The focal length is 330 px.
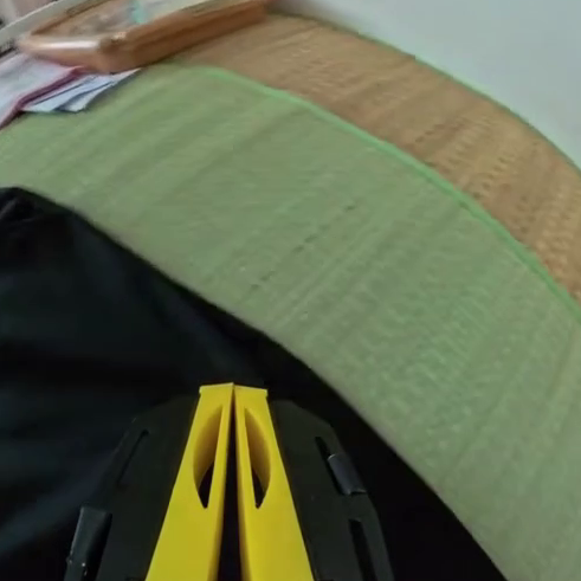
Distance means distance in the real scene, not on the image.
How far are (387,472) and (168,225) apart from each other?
0.286 m

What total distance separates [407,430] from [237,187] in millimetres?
273

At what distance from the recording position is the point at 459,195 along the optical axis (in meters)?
0.367

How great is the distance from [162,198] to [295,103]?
22.8 cm

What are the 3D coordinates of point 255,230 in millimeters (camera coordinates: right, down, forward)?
(-31, -56, 313)

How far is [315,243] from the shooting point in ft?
1.015

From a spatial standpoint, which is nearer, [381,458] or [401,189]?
[381,458]

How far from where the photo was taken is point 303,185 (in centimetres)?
34.7

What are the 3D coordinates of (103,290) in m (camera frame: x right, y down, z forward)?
(-0.145, -0.007, 0.240)

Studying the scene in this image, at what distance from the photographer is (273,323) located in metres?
0.266

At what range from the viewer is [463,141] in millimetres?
429

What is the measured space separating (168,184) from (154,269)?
12.9 centimetres

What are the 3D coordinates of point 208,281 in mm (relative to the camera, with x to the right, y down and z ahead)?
(-69, -10, 283)

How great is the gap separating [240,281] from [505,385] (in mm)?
249

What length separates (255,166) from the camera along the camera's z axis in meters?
0.358

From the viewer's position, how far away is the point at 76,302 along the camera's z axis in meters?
0.232

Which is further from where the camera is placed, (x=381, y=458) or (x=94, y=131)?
(x=94, y=131)

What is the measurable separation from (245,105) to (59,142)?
258 millimetres

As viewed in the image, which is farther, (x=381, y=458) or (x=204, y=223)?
(x=204, y=223)

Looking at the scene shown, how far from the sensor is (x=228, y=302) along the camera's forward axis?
273 mm

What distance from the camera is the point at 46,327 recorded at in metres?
0.219
